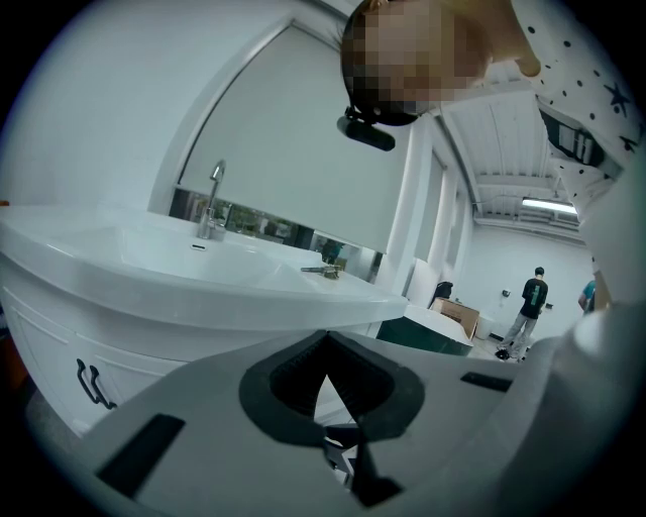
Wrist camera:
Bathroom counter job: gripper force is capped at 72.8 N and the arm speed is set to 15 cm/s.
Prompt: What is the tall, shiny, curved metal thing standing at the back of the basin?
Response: It is a faucet.

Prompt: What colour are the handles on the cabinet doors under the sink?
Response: Black

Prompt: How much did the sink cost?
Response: Can't tell from the photo.

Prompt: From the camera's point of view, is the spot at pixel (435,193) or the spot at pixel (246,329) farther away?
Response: spot at pixel (435,193)

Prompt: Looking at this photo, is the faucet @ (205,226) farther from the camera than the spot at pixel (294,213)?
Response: No.

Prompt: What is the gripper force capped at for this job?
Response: 72.8 N

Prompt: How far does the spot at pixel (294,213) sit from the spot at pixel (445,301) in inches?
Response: 74.1

